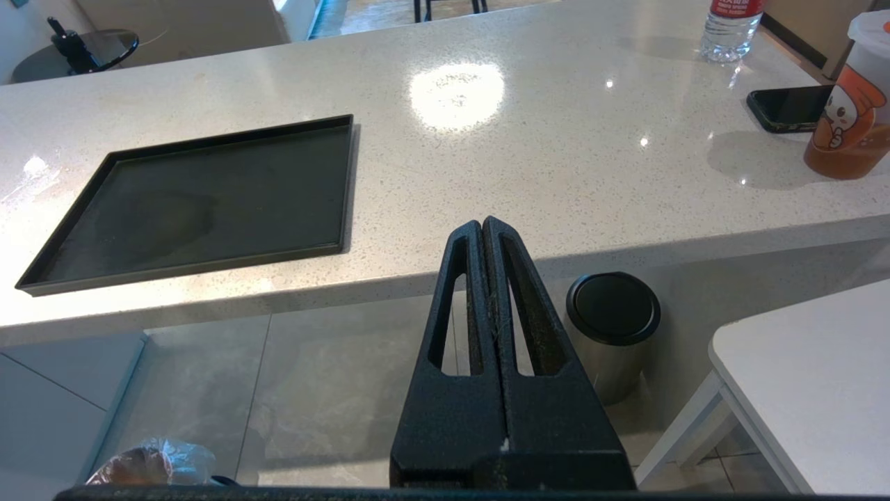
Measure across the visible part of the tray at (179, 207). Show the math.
True size ≈ 35.6 cm
Endpoints: (57, 226), (351, 182)
Apparent size = √((351 − 57)² + (226 − 182)²) = 297 px
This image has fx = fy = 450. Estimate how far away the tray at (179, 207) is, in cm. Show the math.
Depth = focal length × true size ÷ apparent size = 450 × 35.6 ÷ 297 = 53.9 cm
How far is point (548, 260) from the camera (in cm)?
42.9
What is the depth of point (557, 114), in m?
0.577
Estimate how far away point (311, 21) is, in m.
2.514
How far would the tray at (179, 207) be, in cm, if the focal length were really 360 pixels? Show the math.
Depth = focal length × true size ÷ apparent size = 360 × 35.6 ÷ 297 = 43.2 cm
